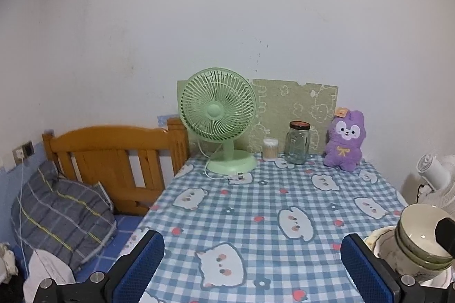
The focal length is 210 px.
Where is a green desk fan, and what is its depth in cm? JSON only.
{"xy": [217, 98], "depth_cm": 51.3}
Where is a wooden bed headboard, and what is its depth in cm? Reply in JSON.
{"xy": [100, 150], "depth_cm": 80.7}
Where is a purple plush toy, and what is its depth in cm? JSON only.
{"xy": [345, 131], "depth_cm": 67.2}
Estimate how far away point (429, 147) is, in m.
0.75
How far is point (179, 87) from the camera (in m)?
0.71
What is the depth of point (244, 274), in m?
0.33
